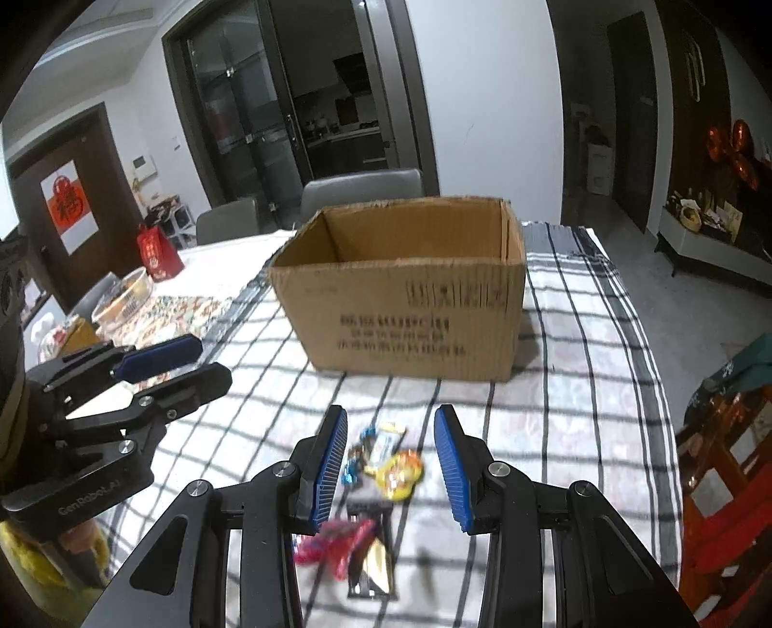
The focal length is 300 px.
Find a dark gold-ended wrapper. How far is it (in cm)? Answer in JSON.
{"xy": [374, 561], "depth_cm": 18.6}
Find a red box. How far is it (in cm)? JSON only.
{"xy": [157, 251], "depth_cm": 70.6}
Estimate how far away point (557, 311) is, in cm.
36.1
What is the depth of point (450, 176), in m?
1.23
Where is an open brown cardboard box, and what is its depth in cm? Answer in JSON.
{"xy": [410, 309], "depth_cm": 25.1}
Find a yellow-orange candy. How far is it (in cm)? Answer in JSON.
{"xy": [398, 474], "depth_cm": 23.7}
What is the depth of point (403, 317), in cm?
26.1
